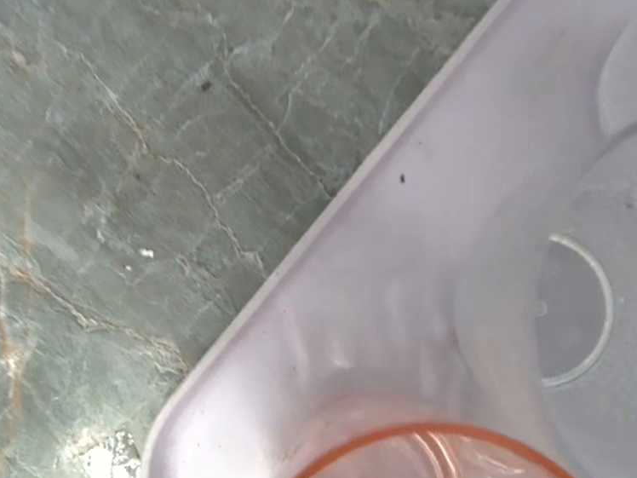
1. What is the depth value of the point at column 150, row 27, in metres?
Depth: 0.19 metres.
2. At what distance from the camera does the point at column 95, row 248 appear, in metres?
I'd say 0.18 metres.
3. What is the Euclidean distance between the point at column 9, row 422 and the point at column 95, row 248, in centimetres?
About 6 centimetres.
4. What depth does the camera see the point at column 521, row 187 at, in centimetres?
Roughly 19 centimetres from the viewpoint.
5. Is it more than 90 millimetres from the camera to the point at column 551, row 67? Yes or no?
Yes.
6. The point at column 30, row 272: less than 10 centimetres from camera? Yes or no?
No.
